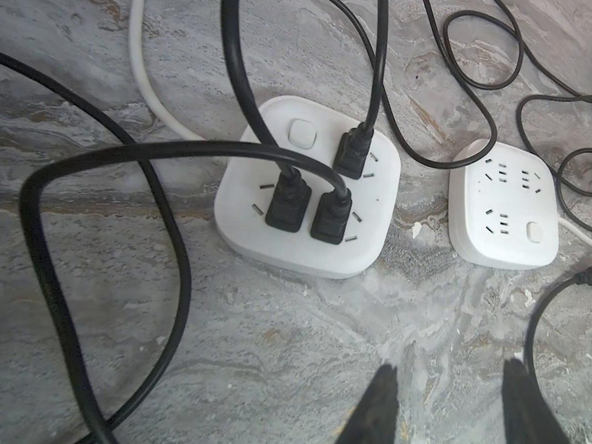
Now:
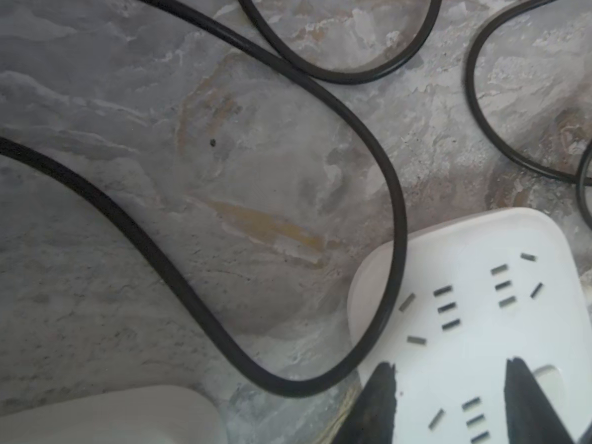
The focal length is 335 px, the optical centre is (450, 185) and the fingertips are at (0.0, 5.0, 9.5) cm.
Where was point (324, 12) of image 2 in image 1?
[469, 57]
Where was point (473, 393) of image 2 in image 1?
[505, 212]
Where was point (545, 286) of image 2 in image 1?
[541, 191]
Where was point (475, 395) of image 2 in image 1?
[506, 213]
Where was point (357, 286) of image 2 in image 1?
[467, 148]
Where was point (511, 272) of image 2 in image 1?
[529, 176]
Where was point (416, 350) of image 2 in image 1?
[487, 180]
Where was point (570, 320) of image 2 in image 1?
[549, 211]
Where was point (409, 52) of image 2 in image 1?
[498, 86]
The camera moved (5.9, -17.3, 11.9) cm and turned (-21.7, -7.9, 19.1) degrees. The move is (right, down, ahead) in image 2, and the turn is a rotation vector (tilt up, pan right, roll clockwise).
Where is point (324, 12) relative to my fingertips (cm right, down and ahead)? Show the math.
Same point in image 1: (469, 57)
Lens distortion: small, but non-square pixels can throw off triangulation
Depth ~ 15.6 cm
Right of the camera ~ -5.9 cm
Down from the camera ~ -7.6 cm
Offset = (right, down, depth) - fingertips = (-5.9, -7.6, 15.6) - (0.0, 5.0, 9.5) = (-5.9, -12.6, 6.1) cm
Between the fingers? no
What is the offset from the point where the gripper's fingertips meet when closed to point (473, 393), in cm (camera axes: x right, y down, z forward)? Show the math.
Same point in image 1: (505, 212)
Lens distortion: small
Corrected for the turn = (505, 212) rotated by (21.7, 7.9, -19.1) degrees = (542, 53)
Disparity in y = 53 - 393 = -340 px
Pixels from centre = 53 - 185 = -132 px
Depth = (focal length * move down - pixels from centre * move ahead) / disparity = (335 * (-17.3) - (-132) * 11.9) / (-340) = (-5795.5 - (-1570.8)) / (-340) = -4224.7 / (-340) = 12.4 cm
Right of the camera ~ 0.8 cm
Down from the camera ~ 7.2 cm
Offset = (right, down, depth) - fingertips = (0.8, 7.2, 12.4) - (0.0, 5.0, 9.5) = (0.8, 2.2, 2.9) cm
Between the fingers? no
